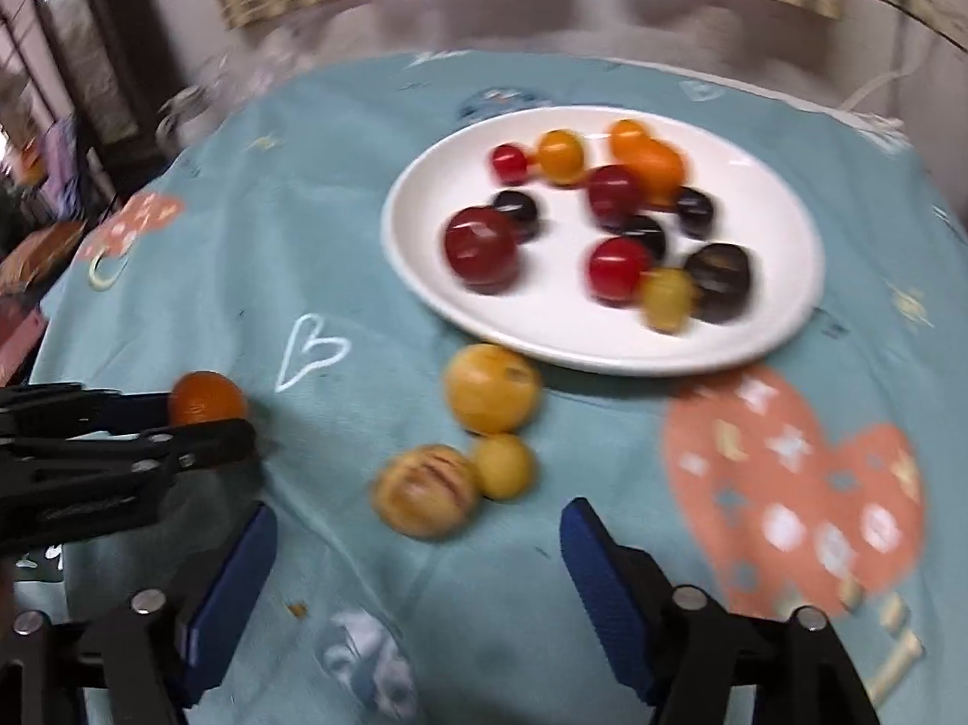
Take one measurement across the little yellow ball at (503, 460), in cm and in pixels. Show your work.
Physical size ≈ 2.5 cm
Edge pixels: (496, 436), (515, 498)
Size in pixels = sqrt((515 - 496)^2 + (498 - 436)^2) = 65 px
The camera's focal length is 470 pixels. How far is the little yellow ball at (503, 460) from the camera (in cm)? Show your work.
Depth = focal length * physical size / size in pixels = 470 * 2.5 / 65 = 18.1 cm
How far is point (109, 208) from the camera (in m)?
1.720
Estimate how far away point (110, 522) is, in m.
0.109
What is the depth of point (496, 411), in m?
0.179
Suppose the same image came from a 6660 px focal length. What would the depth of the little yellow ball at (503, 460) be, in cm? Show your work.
Depth = focal length * physical size / size in pixels = 6660 * 2.5 / 65 = 256.2 cm
